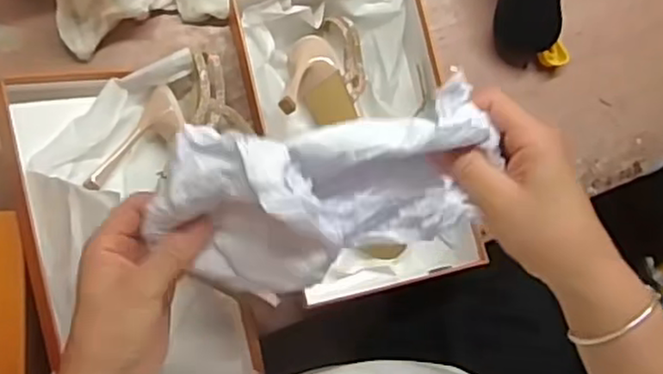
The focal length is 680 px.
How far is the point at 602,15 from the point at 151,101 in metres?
0.48

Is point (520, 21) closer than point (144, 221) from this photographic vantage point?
No

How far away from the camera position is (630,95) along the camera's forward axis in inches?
28.35

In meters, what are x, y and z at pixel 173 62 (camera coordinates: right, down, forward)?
(-0.138, -0.109, 0.595)

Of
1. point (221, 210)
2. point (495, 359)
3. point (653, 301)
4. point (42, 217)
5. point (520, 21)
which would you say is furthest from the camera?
point (520, 21)

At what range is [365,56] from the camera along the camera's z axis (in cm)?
66.4

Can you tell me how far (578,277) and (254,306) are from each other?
0.33 m

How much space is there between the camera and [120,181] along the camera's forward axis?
0.60 meters

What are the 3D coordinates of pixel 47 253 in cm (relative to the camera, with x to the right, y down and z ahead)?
(-21.8, 5.1, 52.2)

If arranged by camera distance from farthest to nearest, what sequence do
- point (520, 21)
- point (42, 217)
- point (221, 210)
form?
1. point (520, 21)
2. point (42, 217)
3. point (221, 210)

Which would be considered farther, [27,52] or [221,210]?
[27,52]

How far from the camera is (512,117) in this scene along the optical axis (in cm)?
39.1

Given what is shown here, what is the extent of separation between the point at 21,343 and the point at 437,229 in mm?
357

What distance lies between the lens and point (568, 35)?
0.72 metres

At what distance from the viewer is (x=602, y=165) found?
70.4cm

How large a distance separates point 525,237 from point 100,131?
1.211 ft

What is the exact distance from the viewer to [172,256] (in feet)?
1.34

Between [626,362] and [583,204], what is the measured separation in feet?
0.31

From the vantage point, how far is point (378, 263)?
2.162ft

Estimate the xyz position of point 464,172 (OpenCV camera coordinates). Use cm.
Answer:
(7.8, -0.8, 39.9)

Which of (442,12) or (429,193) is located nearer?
(429,193)

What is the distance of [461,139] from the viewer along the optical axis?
385 mm

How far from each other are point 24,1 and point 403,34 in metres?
0.36
